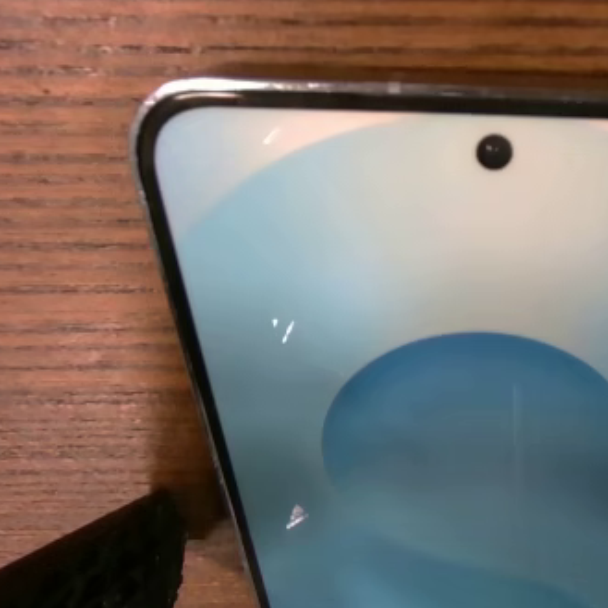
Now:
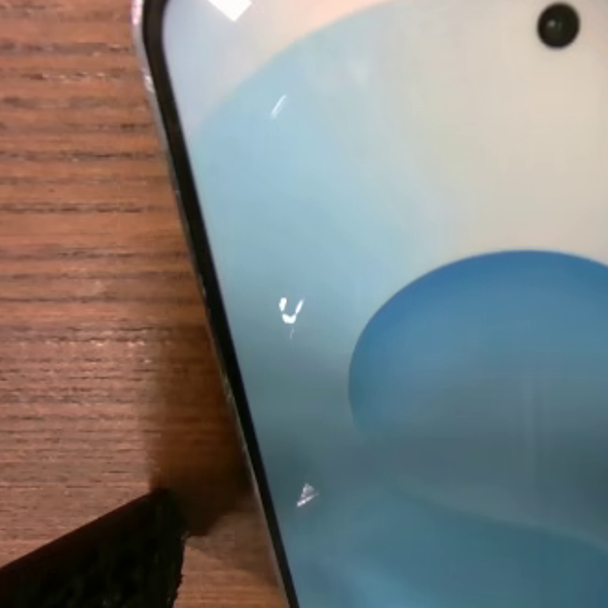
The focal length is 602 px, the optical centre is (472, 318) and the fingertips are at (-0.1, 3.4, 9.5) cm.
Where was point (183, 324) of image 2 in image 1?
[173, 388]
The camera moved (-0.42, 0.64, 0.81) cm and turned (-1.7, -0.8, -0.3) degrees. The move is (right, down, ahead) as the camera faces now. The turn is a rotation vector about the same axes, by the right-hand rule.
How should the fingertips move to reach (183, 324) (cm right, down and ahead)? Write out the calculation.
Same point in image 1: (173, 388)
Lens distortion: small
Without the rotation = (173, 388) rotated by (1.7, 0.8, 0.3) degrees = (184, 368)
Shift in y = 368 − 324 = 44 px
Pixels from centre = 368 − 318 = 50 px
Depth = (focal length × move down − pixels from centre × move ahead) ÷ shift = (602 × 0.64 − 50 × 0.81) ÷ 44 = (385.28 − 40.5) ÷ 44 = 344.78 ÷ 44 = 7.8 cm
Right of the camera = (x − centre x) × depth ÷ focal length = (183 − 472) × 7.8 ÷ 602 = -3.7 cm
Down from the camera = (y − centre y) × depth ÷ focal length = (324 − 318) × 7.8 ÷ 602 = 0.1 cm
From the fingertips = (right, down, depth) − fingertips = (-3.7, 0.1, 7.8) − (-0.1, 3.4, 9.5) = (-3.6, -3.3, -1.7) cm
Would the fingertips close on that exact spot? no
